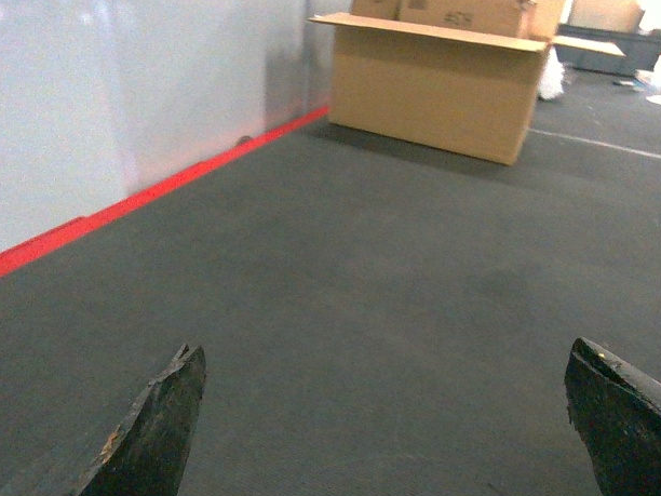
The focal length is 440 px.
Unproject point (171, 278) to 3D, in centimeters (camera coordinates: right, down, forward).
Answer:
(-19.3, 3.7, 53.3)

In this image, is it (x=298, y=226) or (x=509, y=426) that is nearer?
(x=509, y=426)

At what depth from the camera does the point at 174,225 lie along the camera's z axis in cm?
64.1

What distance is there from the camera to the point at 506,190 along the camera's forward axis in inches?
33.06

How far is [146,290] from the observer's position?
0.510 m

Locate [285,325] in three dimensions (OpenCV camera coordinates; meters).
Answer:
(-0.049, 0.084, 0.470)

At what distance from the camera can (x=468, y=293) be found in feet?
1.784

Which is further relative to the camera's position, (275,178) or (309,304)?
(275,178)

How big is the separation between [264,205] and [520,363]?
44.9cm

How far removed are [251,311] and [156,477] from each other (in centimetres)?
41.5

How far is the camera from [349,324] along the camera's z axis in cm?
47.8

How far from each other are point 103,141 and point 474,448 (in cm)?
64.5

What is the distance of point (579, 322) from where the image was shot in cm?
50.7

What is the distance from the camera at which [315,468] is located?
0.332m

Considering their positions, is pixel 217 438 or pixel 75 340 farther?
pixel 75 340

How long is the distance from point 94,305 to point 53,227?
21.7 cm

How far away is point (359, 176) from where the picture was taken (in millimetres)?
845
